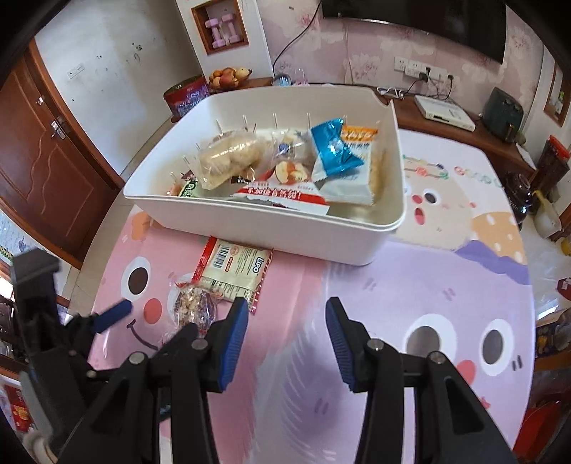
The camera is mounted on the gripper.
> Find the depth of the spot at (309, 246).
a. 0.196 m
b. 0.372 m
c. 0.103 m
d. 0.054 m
a
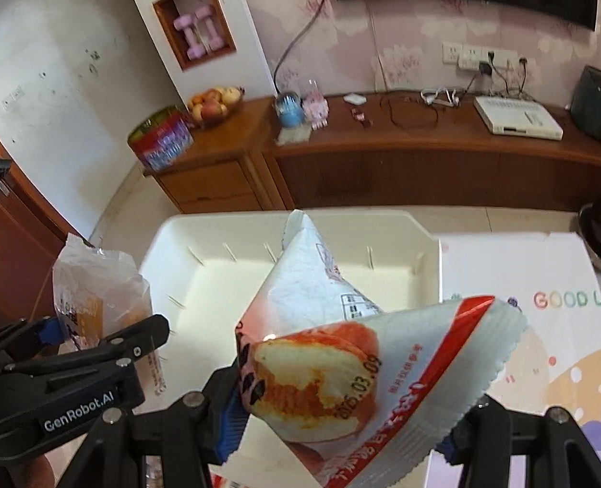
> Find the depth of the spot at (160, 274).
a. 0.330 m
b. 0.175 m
a
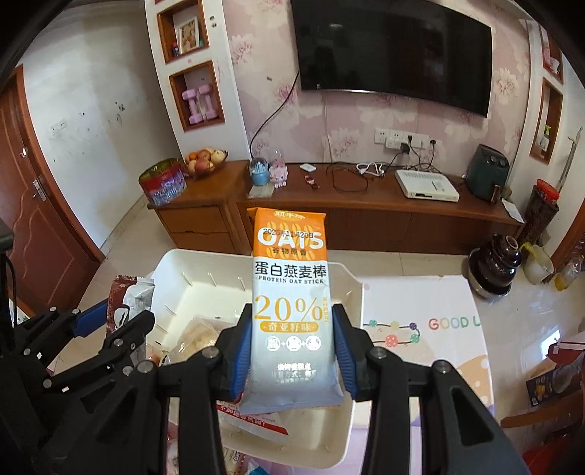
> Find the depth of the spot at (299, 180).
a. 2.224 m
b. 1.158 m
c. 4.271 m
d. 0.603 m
b
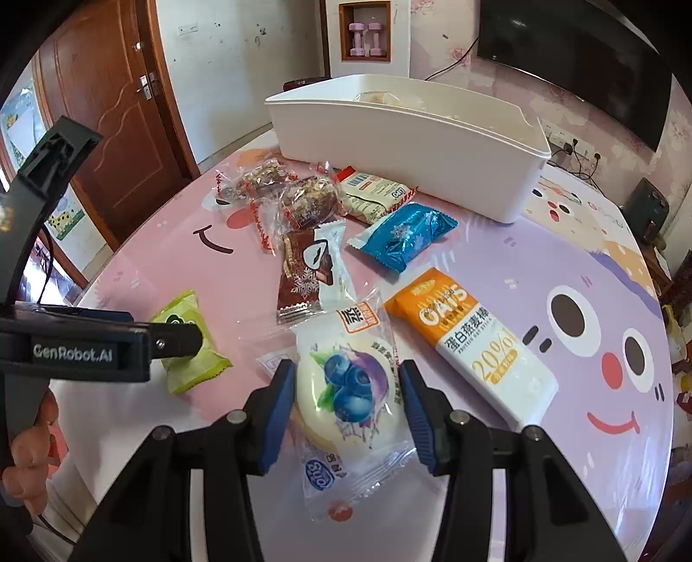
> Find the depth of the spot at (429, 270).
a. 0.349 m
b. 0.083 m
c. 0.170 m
c
